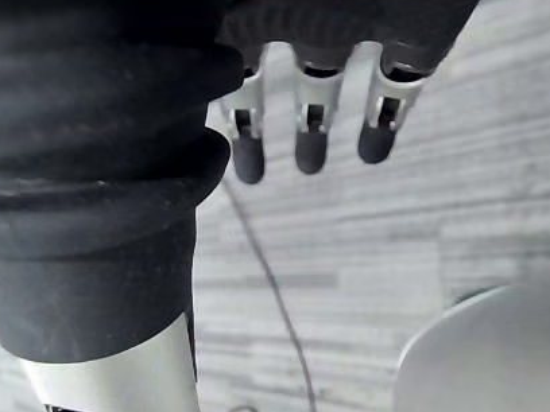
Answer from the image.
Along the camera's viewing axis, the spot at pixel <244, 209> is 84.2 cm out.
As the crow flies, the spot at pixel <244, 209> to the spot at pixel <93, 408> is 78.1 cm.
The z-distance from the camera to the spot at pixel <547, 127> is 50.0 cm.
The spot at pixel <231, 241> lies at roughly 86.2 cm from the camera.
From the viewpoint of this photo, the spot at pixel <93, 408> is 6.2 cm away.
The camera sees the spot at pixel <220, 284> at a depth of 88.1 cm.
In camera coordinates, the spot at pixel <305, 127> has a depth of 16.6 cm.
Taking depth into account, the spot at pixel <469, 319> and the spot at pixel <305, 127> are 50.2 cm apart.
